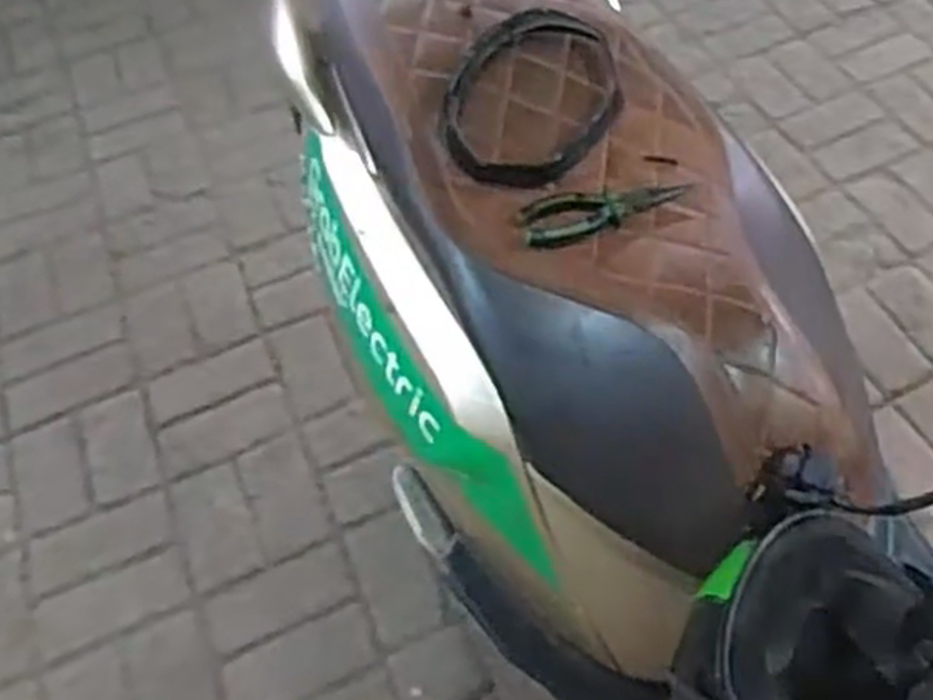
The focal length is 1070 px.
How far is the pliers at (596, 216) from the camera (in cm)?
94.7
